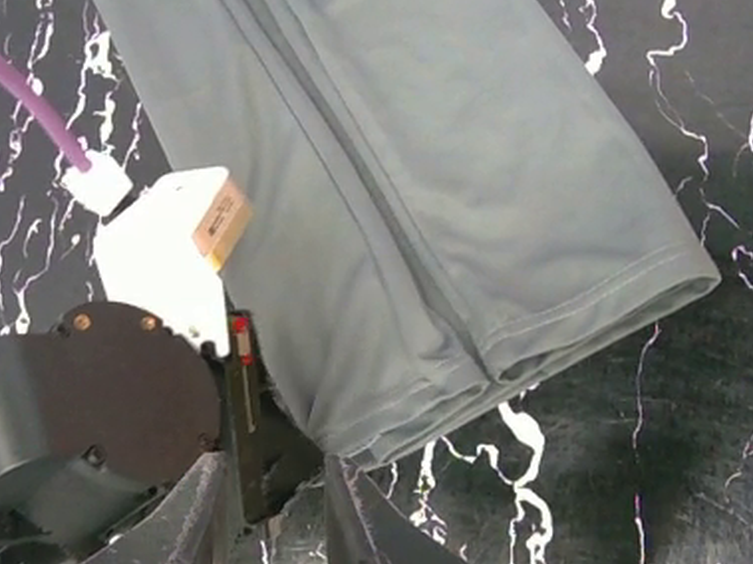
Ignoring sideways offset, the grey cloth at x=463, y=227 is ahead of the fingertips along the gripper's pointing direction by 24 centimeters.
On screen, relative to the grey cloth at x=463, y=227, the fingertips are lower.
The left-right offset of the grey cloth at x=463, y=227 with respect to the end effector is 10 centimeters right.
